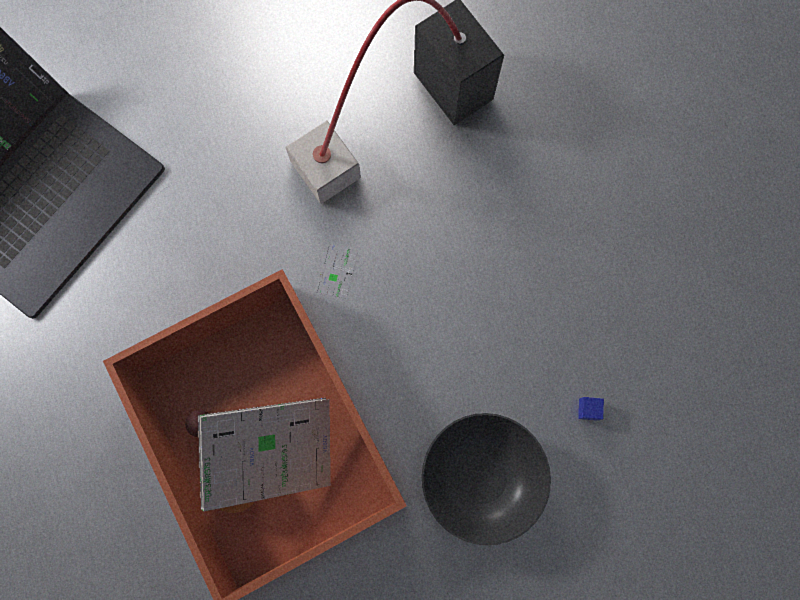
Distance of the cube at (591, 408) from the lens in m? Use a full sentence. The camera sees the cube at (591, 408) at a depth of 1.31 metres.
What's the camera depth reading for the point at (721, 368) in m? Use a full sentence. The estimated depth of the point at (721, 368) from the camera is 1.35 metres.
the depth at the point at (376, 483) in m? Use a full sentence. In camera coordinates, the point at (376, 483) has a depth of 1.31 metres.
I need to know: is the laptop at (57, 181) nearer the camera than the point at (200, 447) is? No
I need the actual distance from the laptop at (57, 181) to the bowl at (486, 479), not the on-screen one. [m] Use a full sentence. The actual distance between the laptop at (57, 181) and the bowl at (486, 479) is close to 0.87 metres.
